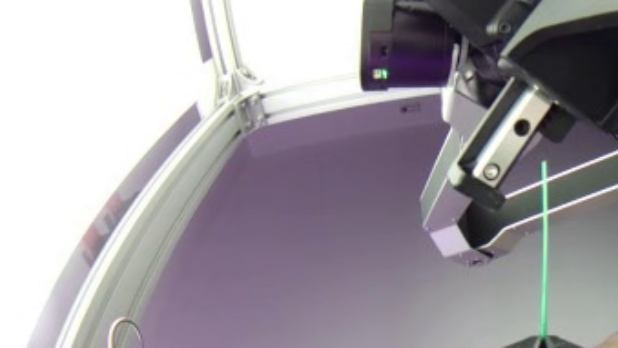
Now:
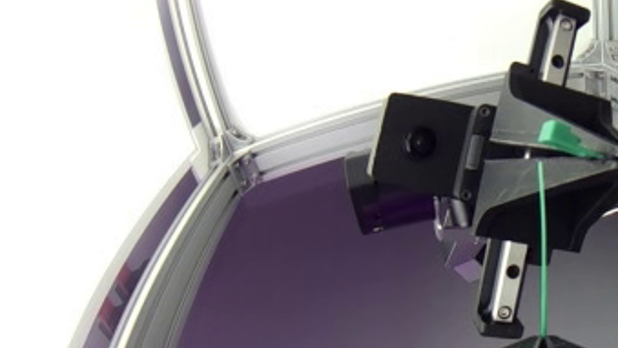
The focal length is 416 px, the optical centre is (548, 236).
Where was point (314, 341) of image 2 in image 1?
[302, 294]
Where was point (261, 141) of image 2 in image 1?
[270, 85]
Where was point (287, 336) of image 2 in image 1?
[276, 286]
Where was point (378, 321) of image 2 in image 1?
[369, 281]
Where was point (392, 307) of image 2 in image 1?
[385, 268]
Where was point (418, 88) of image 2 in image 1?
hidden
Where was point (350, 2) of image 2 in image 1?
out of view
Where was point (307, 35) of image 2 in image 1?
out of view
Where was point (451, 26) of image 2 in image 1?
out of view
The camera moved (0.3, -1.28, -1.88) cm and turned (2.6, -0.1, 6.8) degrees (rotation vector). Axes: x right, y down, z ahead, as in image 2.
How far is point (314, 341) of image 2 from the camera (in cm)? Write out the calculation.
Same point in image 1: (302, 294)
Lens distortion: too large to triangulate
Depth: about 144.1 cm
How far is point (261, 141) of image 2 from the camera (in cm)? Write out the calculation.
Same point in image 1: (270, 85)
Lens distortion: too large to triangulate
Depth: about 60.5 cm
